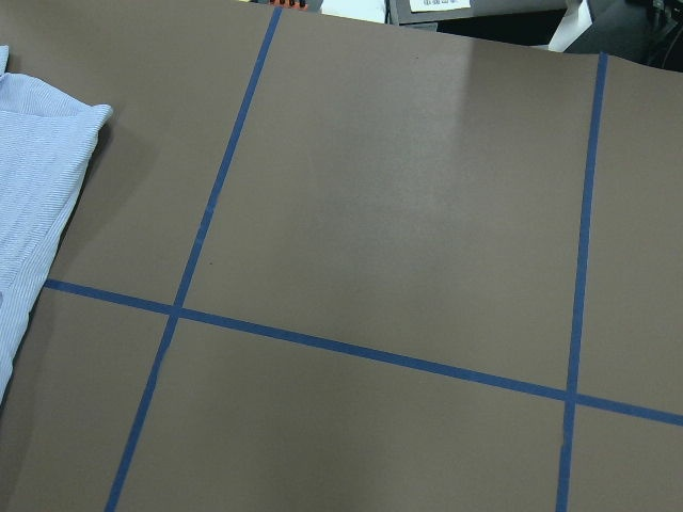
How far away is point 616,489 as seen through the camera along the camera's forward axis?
1.473 feet

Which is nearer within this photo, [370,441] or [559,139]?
[370,441]

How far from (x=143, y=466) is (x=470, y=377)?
1.054ft

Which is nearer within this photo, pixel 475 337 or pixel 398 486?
pixel 398 486

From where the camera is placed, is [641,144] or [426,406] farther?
[641,144]

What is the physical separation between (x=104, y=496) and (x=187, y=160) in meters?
0.349

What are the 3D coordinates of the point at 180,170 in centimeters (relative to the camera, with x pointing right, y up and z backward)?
(-18.2, 9.5, -55.6)

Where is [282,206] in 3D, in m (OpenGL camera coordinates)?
(-0.066, 0.053, -0.540)

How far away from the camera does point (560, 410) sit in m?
0.470

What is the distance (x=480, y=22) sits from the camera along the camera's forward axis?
2.191 ft

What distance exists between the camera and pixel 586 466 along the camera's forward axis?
0.455m

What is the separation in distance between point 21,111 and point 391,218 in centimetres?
45.4

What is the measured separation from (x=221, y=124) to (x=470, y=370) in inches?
15.19

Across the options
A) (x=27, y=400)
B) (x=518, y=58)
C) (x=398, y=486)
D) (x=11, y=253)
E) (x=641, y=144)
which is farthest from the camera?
(x=518, y=58)

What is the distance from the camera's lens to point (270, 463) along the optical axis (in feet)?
1.512

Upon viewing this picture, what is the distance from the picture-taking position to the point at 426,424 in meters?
0.469

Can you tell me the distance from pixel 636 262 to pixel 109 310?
0.548 metres

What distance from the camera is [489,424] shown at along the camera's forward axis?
46.8 centimetres

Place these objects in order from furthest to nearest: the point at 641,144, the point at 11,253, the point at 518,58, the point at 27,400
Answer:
the point at 518,58
the point at 641,144
the point at 11,253
the point at 27,400

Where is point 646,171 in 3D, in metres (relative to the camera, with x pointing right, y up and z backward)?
(0.335, 0.092, -0.544)

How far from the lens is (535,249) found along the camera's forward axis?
1.703ft

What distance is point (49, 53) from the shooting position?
0.609m

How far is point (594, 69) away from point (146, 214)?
1.787 feet
